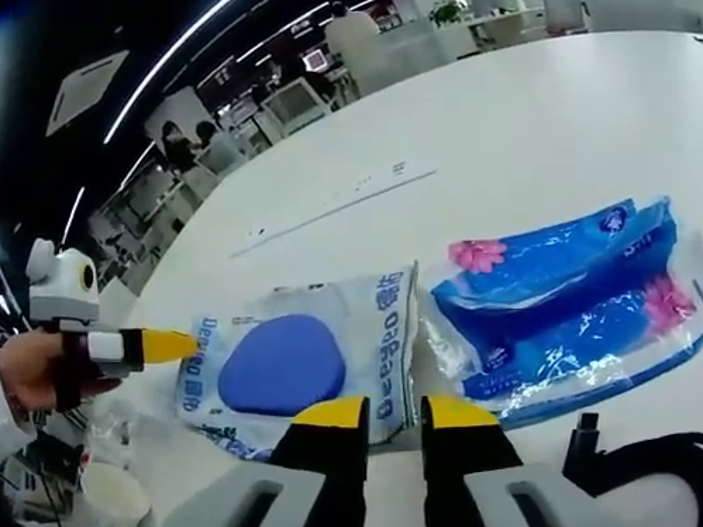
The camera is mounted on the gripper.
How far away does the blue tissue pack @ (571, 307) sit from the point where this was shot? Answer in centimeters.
10 cm.

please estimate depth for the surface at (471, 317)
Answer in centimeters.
12 cm.

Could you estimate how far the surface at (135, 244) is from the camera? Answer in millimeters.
3862 mm.

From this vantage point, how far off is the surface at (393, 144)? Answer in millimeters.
377 mm.

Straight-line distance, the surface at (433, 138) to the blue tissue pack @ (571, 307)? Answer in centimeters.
29 cm.

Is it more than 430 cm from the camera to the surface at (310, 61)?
No.

